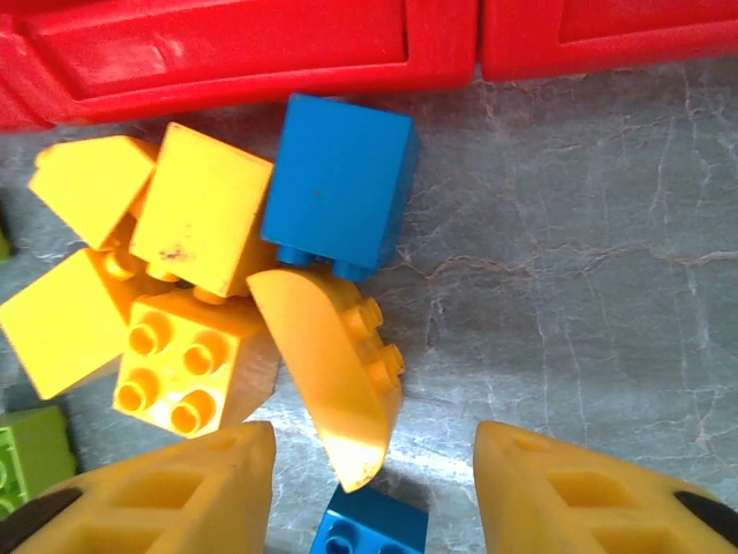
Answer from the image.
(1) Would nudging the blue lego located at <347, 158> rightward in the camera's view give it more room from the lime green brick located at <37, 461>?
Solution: Yes
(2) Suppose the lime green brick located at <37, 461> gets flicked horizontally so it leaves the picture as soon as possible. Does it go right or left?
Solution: Left
